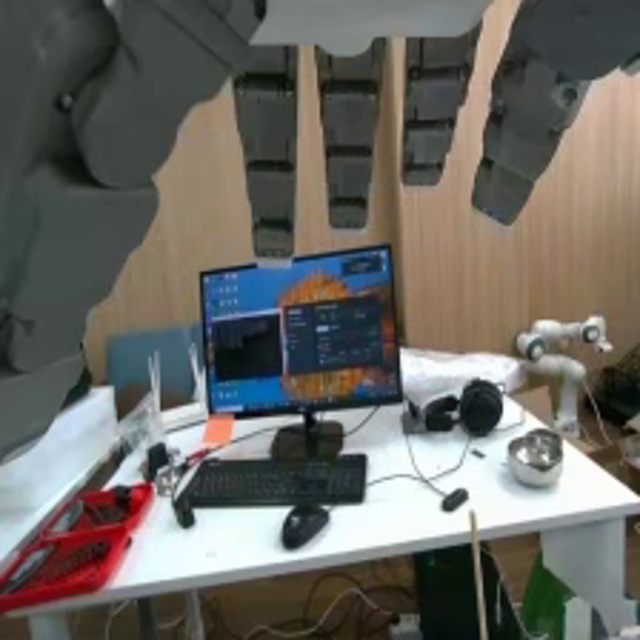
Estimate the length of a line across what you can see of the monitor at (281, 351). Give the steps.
Actual size ~ 53.0 cm
Edges: (207, 356), (396, 344)
Apparent size = sqrt((396 - 207)**2 + (356 - 344)**2) = 189 px
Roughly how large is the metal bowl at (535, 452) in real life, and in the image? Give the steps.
Actual size ~ 11.7 cm
Edges: (535, 430), (535, 484)
Apparent size = 484 - 430 = 54 px
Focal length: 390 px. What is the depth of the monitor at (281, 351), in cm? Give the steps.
Distance from the camera = focal length * actual size / apparent size = 390 * 53.0 / 189 = 109.4 cm
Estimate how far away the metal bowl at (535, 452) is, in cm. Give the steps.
Distance from the camera = focal length * actual size / apparent size = 390 * 11.7 / 54 = 84.5 cm
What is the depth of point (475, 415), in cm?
101.9
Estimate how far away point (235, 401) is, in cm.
110.8
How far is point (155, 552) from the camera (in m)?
0.78
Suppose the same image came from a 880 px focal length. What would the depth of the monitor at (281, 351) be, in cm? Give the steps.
Distance from the camera = focal length * actual size / apparent size = 880 * 53.0 / 189 = 246.8 cm
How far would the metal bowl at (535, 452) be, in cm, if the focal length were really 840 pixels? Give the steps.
Distance from the camera = focal length * actual size / apparent size = 840 * 11.7 / 54 = 182.0 cm
